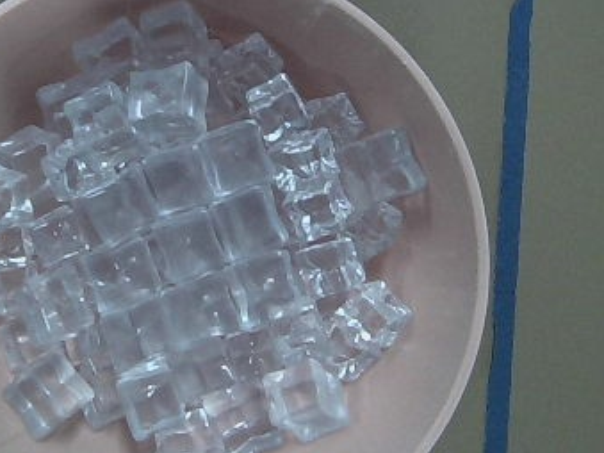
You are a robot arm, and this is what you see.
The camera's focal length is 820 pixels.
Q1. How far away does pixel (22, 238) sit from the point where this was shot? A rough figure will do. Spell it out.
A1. Three hundred seven millimetres.

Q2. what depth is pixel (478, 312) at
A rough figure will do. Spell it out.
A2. Two hundred seventy-five millimetres.

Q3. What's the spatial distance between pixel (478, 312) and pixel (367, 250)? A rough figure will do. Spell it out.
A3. Fifty-seven millimetres.

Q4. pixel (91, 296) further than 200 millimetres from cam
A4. Yep.

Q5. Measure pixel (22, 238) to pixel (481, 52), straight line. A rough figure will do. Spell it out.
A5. Two hundred eleven millimetres.

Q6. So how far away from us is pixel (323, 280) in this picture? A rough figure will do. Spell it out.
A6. Three hundred thirteen millimetres.

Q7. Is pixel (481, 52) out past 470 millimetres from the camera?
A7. Nope.

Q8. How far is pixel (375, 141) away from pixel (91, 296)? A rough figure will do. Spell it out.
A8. One hundred twenty millimetres.

